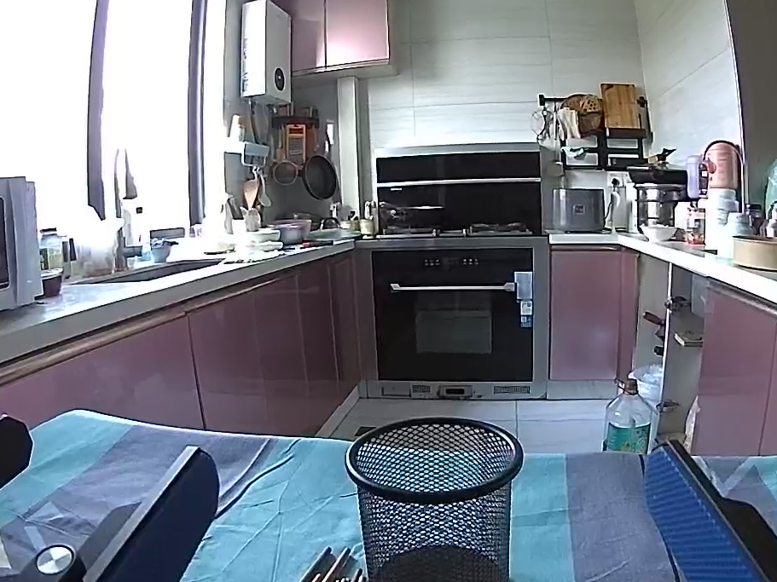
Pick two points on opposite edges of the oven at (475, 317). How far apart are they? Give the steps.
Actual size ~ 79.9 cm
Edges: (374, 317), (546, 317)
Apparent size = 546 - 374 = 172 px
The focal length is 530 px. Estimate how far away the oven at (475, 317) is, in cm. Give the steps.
Depth = focal length * actual size / apparent size = 530 * 79.9 / 172 = 246.2 cm
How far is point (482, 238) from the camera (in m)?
2.32
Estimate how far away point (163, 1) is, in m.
1.80
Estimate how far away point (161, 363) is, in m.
0.99
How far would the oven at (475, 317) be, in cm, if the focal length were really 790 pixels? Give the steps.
Depth = focal length * actual size / apparent size = 790 * 79.9 / 172 = 367.0 cm
